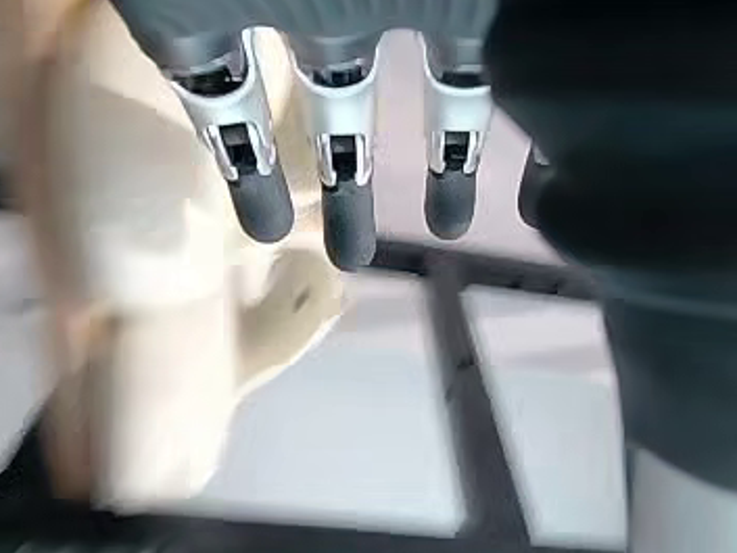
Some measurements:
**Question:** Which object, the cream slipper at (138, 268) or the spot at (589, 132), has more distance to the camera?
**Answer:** The cream slipper at (138, 268).

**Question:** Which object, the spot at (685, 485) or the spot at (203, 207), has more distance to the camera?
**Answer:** The spot at (203, 207).

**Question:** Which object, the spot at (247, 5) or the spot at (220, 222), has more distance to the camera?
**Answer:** The spot at (220, 222).

